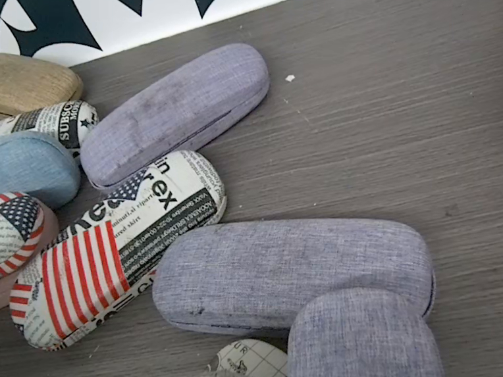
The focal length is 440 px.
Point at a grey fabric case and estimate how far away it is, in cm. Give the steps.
Position in the image: (198, 101)
Edges: (85, 170), (264, 63)
Apparent size = √((264 - 85)² + (170 - 63)²) = 209 px
Real size ≈ 15.4 cm
Depth = focal length × real size / apparent size = 440 × 15.4 / 209 = 32.4 cm
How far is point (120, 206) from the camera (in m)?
0.284
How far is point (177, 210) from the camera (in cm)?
27.9
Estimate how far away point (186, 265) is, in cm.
25.3
